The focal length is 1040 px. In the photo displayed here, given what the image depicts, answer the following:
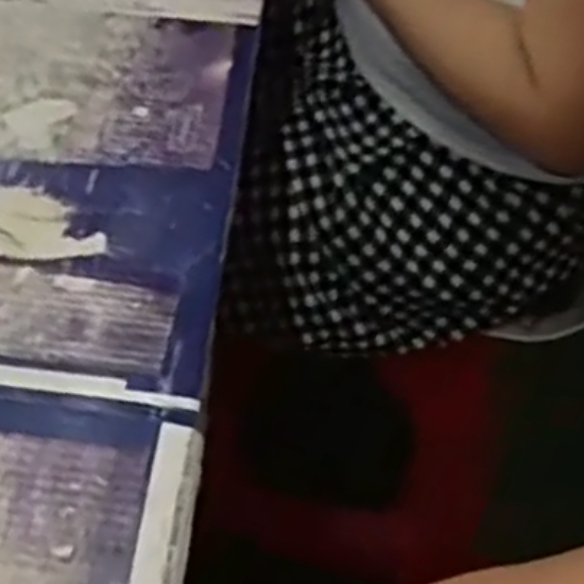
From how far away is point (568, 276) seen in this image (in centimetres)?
88.3

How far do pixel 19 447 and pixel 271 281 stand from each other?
391mm

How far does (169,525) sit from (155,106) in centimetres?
30.6

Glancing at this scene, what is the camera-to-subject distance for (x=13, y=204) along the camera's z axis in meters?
0.583

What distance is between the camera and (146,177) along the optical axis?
2.011 feet

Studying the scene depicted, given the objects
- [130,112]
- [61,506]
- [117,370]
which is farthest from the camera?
[130,112]

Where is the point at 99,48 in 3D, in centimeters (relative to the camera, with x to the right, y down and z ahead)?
(-13.1, -16.6, 70.0)

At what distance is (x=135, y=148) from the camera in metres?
0.634

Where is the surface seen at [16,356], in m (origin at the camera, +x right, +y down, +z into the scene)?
(-0.138, 0.032, 0.509)

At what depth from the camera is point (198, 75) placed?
683mm

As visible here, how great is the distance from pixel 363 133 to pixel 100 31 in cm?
23.4

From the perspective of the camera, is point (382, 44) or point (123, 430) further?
point (382, 44)

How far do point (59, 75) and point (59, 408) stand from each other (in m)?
0.278

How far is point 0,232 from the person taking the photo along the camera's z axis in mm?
568

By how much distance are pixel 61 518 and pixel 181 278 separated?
0.159m

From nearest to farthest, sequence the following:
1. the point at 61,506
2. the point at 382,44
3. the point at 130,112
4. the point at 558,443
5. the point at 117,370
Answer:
1. the point at 61,506
2. the point at 117,370
3. the point at 130,112
4. the point at 382,44
5. the point at 558,443

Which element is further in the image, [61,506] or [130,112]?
[130,112]

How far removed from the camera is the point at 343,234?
2.683 ft

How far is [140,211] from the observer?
591 millimetres

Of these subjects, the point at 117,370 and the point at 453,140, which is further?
the point at 453,140

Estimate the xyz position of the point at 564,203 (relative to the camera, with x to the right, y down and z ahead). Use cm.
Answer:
(20.3, -6.7, 82.4)

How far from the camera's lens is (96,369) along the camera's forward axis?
1.670 ft

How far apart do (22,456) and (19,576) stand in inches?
2.39
